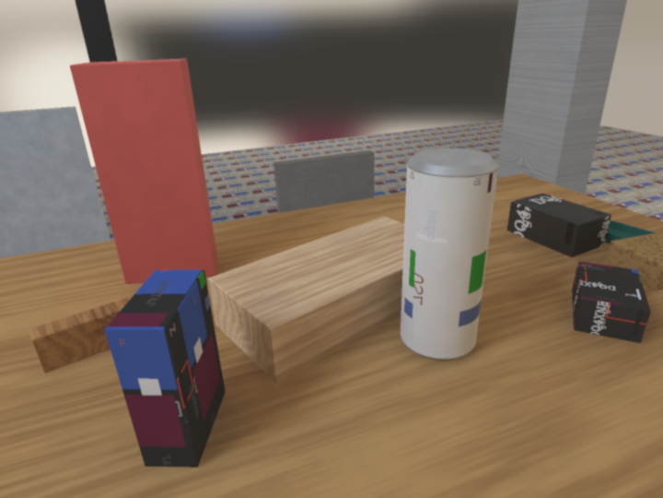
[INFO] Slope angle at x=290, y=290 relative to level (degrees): 0°
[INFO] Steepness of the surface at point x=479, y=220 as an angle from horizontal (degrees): 90°
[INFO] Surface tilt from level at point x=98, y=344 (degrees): 90°
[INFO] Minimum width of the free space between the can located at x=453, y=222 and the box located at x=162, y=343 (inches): 4.9 in
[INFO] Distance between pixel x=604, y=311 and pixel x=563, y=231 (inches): 5.5 in
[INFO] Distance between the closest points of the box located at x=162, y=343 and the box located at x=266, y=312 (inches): 1.1 in
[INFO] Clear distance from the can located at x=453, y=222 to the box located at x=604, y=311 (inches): 3.0 in
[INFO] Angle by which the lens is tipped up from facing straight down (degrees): 65°
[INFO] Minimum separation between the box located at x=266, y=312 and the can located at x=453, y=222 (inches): 0.5 in
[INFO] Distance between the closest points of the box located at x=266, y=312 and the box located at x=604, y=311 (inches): 3.7 in
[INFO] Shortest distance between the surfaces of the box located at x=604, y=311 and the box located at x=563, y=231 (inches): 2.6 in
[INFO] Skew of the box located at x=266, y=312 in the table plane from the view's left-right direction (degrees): 39°
